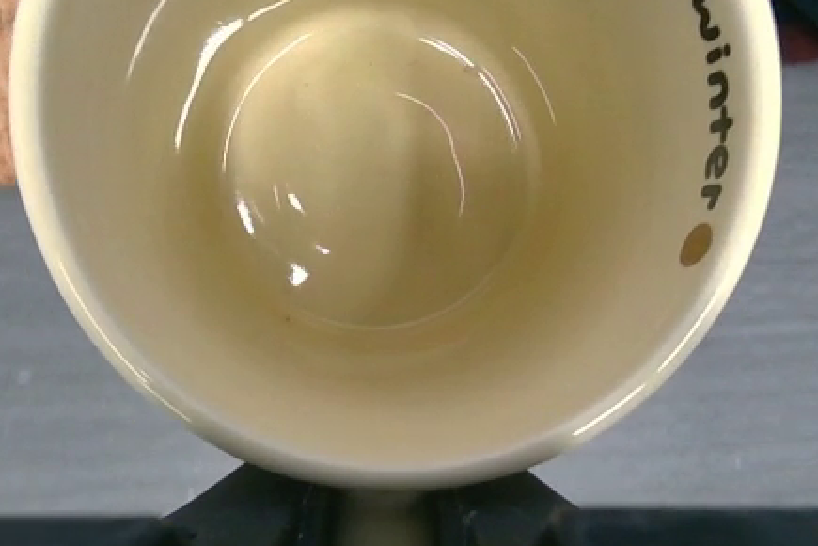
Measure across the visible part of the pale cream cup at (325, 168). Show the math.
True size ≈ 7.7 cm
Opposite edges: (17, 168), (773, 168)
Size in the image = 773 - 17 = 756 px
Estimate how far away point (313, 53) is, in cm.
12.4
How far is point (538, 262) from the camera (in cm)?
11.8
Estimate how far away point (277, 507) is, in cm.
8.3
